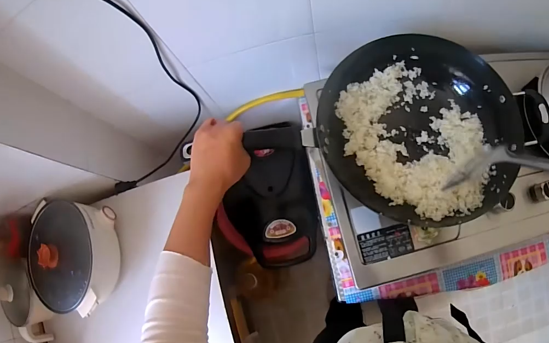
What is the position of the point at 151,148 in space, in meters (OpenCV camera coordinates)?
(-0.305, -0.065, 0.795)

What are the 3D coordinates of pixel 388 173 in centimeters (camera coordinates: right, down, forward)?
(17.8, 0.0, 51.2)

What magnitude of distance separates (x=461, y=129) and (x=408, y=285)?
0.359 m

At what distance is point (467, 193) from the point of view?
0.462m

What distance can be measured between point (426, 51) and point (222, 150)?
0.375m

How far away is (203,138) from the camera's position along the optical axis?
450 mm

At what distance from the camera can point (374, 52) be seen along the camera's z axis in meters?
0.529

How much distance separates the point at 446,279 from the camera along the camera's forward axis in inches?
25.21

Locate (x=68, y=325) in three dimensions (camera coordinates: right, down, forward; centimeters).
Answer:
(-56.5, 35.0, 69.9)

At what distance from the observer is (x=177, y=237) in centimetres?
39.0

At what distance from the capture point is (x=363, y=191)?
0.515 meters

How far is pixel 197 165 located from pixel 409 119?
362mm

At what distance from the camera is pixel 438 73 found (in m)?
0.532

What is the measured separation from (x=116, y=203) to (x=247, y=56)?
1.549ft

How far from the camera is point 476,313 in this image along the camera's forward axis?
3.674 ft

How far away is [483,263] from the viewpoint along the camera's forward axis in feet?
2.079
